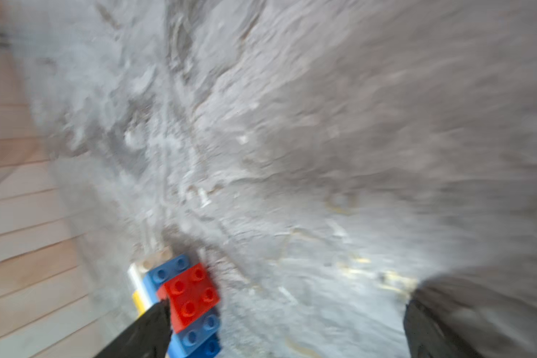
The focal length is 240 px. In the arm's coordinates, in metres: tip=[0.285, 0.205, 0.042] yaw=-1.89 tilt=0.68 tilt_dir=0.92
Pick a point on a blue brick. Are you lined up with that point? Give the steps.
Blue brick: pixel (158, 275)
Spot straight below the gripper: (330, 273)
Gap right in the image: about -0.128 m
Gap up in the image: about -0.041 m
Image right, in the arm's axes = (cos(yaw), sin(yaw)) = (cos(-1.89), sin(-1.89)) = (-0.314, -0.949)
Image up, in the arm's axes = (-sin(yaw), cos(yaw)) = (0.949, -0.314)
Move = gap right * image right + gap up * image up = -0.128 * (-0.314, -0.949) + (-0.041) * (0.949, -0.314) = (0.001, 0.134) m
Target = tip + move = (0.285, 0.205) + (0.001, 0.134) = (0.286, 0.339) m
Length of the move = sqrt(0.001^2 + 0.134^2) = 0.134 m
Lined up (within 0.02 m)? 0.134 >= 0.02, so no
